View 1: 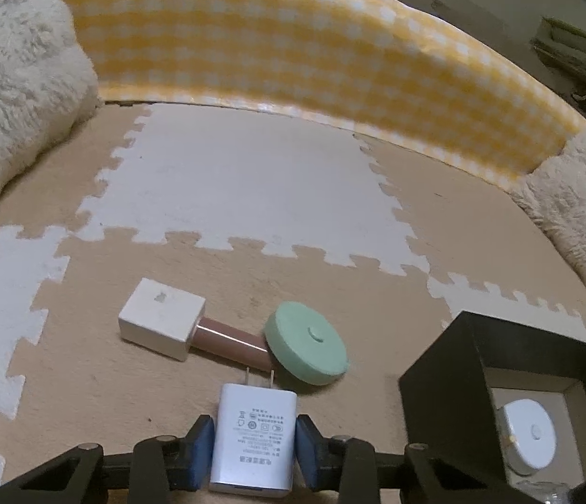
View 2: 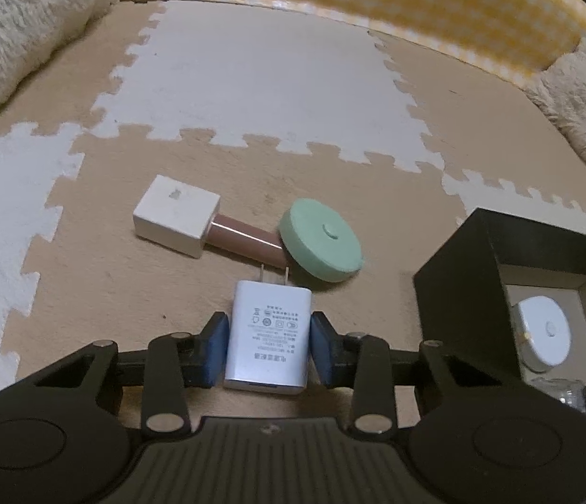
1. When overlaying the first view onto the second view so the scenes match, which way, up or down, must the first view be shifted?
up
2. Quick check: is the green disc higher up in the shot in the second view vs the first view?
yes
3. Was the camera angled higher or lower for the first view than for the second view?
higher
